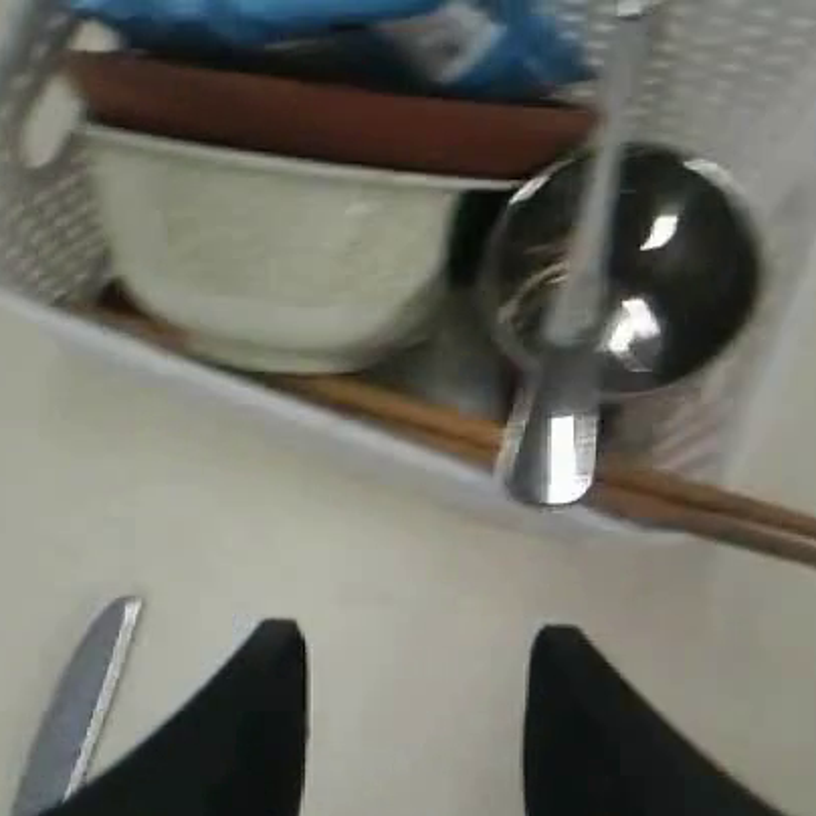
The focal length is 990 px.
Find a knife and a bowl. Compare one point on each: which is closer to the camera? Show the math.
Knife: pixel (59, 758), depth ≈ 30.1 cm
Bowl: pixel (293, 267), depth ≈ 23.2 cm
Depths: 23.2 < 30.1
Closer: bowl
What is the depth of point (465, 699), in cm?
30.0
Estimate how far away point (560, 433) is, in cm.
22.1
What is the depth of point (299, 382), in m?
0.27
